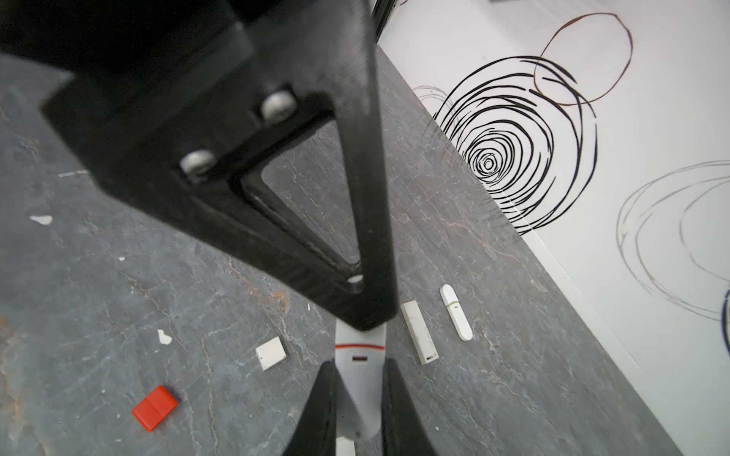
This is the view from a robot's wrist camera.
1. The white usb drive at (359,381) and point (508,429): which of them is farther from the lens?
Farther: point (508,429)
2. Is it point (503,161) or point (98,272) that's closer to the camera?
Looks like point (98,272).
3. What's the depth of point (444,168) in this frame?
About 464 mm from the camera.
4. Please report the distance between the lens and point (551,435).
Point (551,435) sits about 272 mm away.
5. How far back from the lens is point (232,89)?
49 mm.
